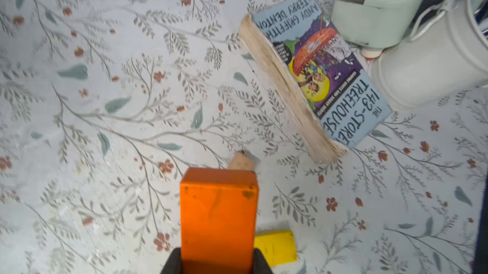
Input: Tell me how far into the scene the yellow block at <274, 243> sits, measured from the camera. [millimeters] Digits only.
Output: 219
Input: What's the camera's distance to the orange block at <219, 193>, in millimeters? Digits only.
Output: 75
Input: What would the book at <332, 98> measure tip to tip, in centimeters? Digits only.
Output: 19.5
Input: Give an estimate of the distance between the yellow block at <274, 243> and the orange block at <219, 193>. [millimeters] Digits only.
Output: 177
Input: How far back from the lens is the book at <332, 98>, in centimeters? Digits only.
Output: 25.0
